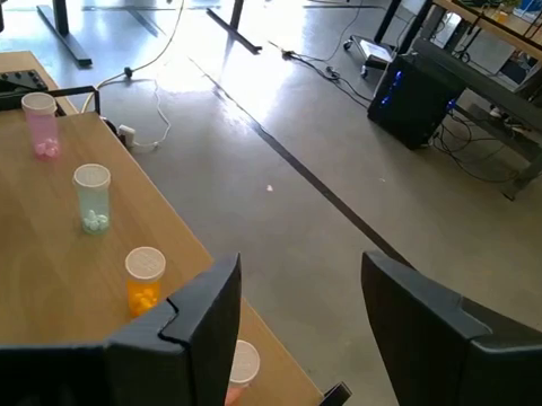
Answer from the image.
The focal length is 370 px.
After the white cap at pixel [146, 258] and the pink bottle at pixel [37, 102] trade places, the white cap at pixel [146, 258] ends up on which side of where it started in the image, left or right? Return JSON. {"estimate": "left"}
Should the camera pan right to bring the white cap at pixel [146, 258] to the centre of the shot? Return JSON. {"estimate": "no"}
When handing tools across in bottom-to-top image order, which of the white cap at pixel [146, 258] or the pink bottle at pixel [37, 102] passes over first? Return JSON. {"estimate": "the white cap"}
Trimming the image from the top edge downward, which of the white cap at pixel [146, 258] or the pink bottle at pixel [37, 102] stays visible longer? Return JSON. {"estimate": "the white cap"}
